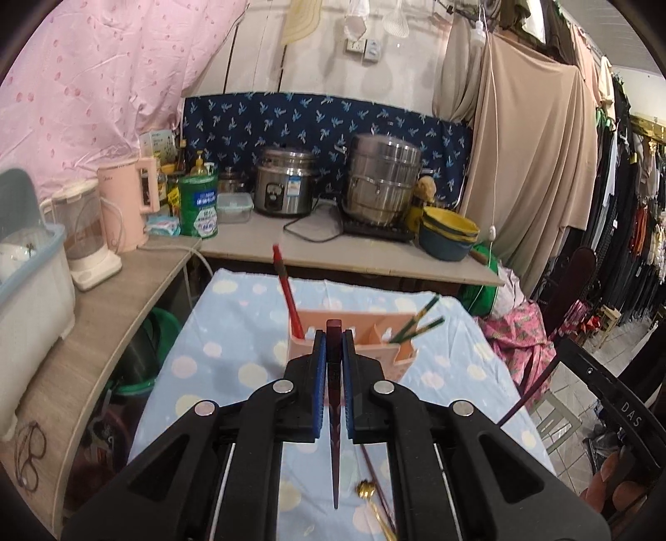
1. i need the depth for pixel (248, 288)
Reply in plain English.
Maybe 58 cm.
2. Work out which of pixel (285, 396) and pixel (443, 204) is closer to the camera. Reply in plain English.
Pixel (285, 396), by the look of it.
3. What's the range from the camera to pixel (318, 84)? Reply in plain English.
That's 102 cm.
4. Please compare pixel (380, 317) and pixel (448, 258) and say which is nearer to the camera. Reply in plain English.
Pixel (380, 317) is nearer.
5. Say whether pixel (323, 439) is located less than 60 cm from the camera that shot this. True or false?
True
